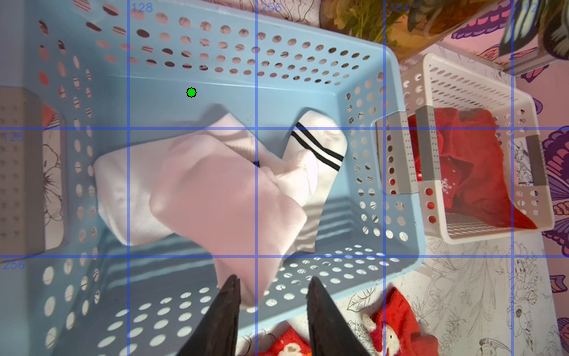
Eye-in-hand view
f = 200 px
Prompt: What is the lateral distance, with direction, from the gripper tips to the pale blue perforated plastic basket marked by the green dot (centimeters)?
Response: left: 8.7

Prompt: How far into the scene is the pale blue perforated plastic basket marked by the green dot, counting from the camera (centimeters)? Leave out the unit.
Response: 20.9

